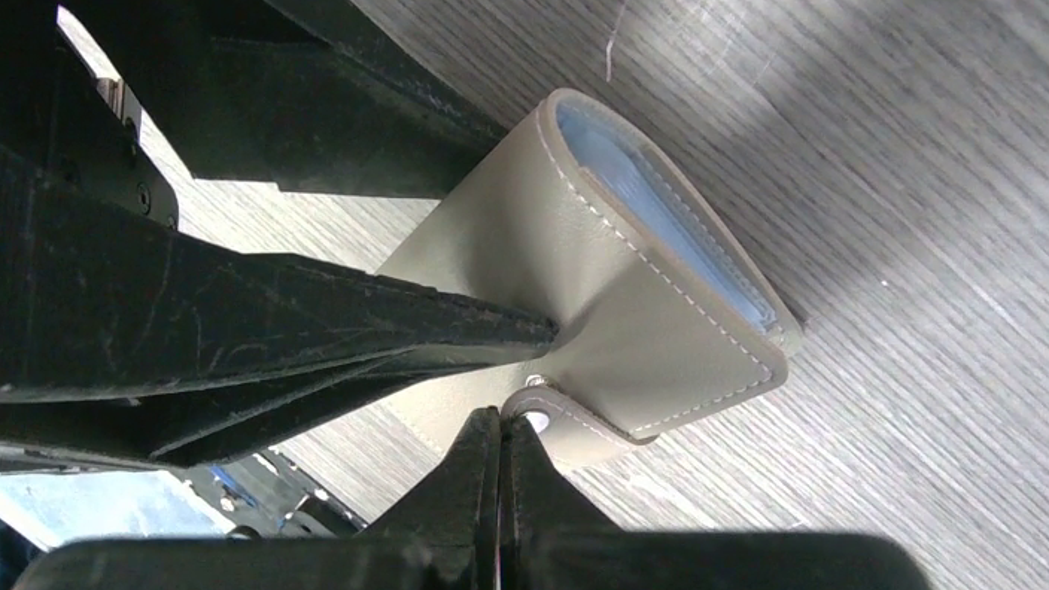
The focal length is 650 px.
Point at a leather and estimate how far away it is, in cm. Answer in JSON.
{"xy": [575, 236], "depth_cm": 12.0}
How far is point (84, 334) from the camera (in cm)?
6.1
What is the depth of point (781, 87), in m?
0.12
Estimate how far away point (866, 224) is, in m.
0.13
